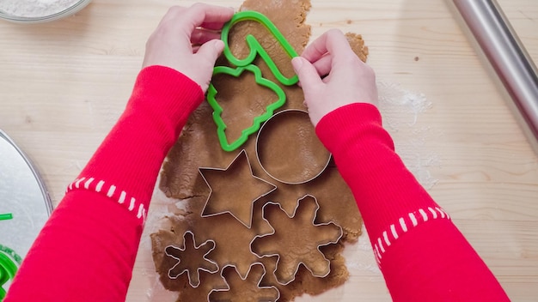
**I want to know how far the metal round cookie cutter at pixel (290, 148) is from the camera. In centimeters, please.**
Close to 77.1 cm.

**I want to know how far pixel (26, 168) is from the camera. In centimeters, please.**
Close to 76.9 cm.

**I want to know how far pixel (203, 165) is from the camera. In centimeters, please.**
Close to 77.2 cm.

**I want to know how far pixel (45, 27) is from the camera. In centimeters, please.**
Close to 79.7 cm.

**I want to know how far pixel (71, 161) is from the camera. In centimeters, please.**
Close to 77.8 cm.

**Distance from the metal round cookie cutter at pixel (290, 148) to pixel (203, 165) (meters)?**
Best guess: 0.096 m.

